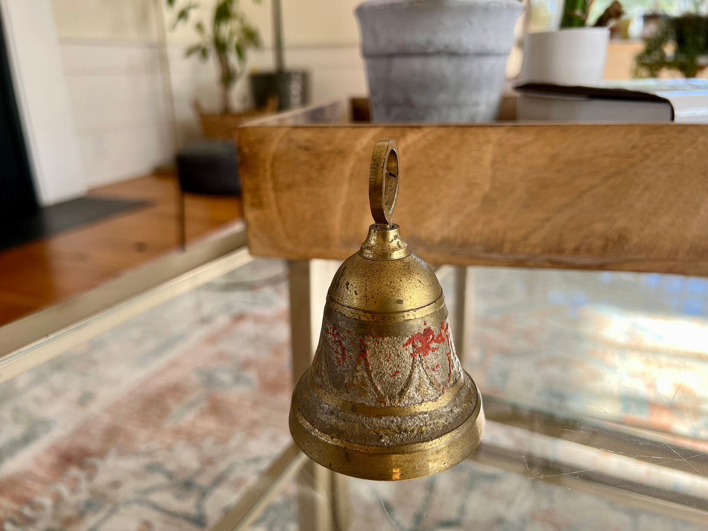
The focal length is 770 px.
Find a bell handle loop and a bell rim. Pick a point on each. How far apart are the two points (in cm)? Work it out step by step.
Bell handle loop: at (383, 182), depth ≈ 22.6 cm
Bell rim: at (390, 454), depth ≈ 24.9 cm
Offset across the image ≈ 8.6 cm
Depth offset = 24.9 − 22.6 = 2.3 cm
Total distance = √(offset across the image² + depth offset²) = √(8.6² + 2.3²) = 8.9 cm
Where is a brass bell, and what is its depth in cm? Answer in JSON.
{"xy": [386, 361], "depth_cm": 25.3}
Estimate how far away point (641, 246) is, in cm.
34.5
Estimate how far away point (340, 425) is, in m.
0.256
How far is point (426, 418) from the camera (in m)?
0.254
